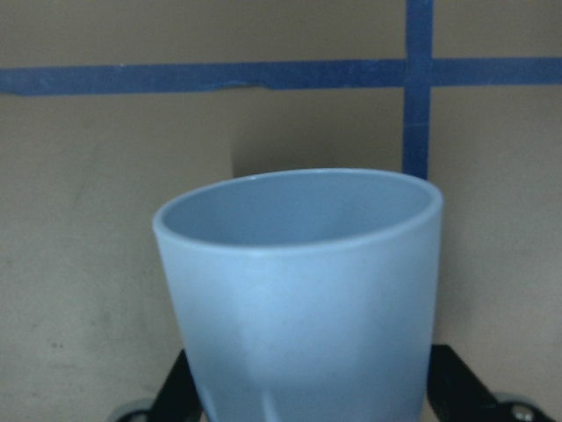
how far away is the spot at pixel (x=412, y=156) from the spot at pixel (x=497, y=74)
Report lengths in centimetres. ~4.3 cm
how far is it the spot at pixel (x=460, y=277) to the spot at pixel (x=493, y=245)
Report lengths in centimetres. ~1.8 cm
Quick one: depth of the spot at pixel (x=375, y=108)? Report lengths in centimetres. ~15.2 cm
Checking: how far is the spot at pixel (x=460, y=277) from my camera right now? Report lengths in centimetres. ~16.6 cm
